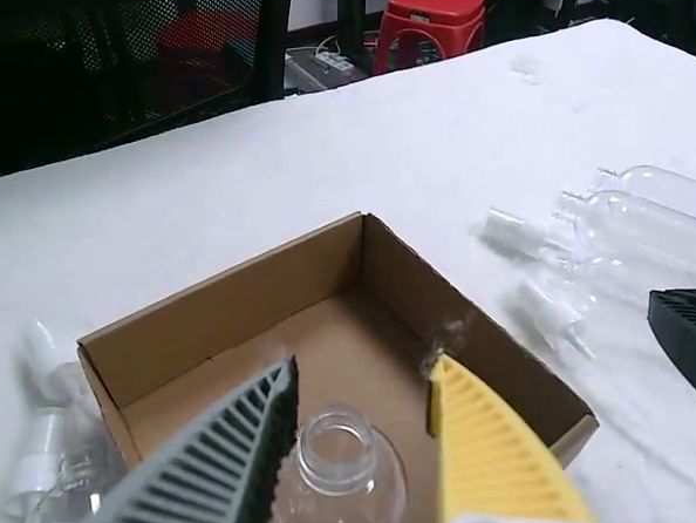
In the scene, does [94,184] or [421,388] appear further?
[94,184]

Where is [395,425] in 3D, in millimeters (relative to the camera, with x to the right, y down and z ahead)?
(24, 82, 267)

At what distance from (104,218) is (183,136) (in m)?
0.104

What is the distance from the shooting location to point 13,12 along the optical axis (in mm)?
484

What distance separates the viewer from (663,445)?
24.9cm

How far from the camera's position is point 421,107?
456 mm

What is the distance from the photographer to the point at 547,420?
24.9 centimetres

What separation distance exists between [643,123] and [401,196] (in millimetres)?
203

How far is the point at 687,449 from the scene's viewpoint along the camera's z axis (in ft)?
0.806

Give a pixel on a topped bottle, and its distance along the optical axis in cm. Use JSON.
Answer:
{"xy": [50, 433], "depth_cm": 25.5}

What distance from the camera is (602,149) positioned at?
0.393m

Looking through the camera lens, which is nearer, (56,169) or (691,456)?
(691,456)

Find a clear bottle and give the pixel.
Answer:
(338, 468)

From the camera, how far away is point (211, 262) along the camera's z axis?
13.28 inches

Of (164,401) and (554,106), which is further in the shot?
(554,106)

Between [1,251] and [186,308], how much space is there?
168 millimetres

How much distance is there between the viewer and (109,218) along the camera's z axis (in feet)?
1.221

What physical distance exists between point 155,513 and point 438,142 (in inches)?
14.94

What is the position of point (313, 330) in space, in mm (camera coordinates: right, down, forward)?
(-20, 40, 308)
